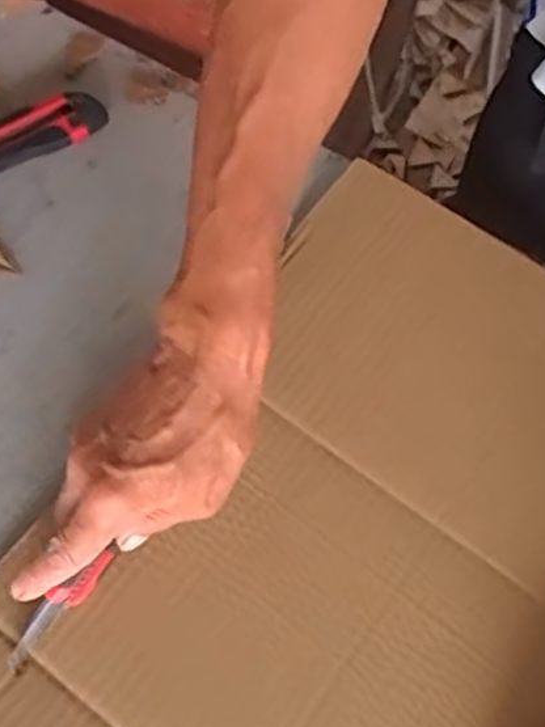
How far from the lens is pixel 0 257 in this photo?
537 millimetres

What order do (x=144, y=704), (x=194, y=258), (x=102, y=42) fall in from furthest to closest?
(x=102, y=42) > (x=144, y=704) > (x=194, y=258)

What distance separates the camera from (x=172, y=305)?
1.288ft

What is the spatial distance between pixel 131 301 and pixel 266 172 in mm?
187

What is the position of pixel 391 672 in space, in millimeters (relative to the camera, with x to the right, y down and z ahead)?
(63, 167, 446)

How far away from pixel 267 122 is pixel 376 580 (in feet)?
0.85

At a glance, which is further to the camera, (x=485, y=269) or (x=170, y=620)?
(x=485, y=269)

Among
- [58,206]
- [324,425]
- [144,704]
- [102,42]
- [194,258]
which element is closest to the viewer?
[194,258]

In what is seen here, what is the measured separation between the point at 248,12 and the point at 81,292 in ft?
0.75

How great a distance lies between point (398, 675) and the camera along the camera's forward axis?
1.463 ft

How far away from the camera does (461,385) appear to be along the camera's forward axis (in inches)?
21.29

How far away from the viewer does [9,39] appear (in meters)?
0.63

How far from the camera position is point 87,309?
53.1cm

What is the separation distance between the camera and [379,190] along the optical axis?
56.3 cm

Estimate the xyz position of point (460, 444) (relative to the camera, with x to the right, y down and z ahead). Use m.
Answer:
(0.117, 0.051, 0.524)

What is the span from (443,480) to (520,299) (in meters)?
0.14

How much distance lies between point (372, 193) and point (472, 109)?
3.623 feet

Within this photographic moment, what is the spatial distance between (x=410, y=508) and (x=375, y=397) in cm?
7.3

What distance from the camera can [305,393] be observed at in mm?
509

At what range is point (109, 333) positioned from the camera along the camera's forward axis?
52.5 cm

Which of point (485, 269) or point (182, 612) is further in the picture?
point (485, 269)

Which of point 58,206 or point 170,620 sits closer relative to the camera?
point 170,620

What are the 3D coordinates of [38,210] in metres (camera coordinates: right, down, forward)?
(-0.163, -0.107, 0.561)
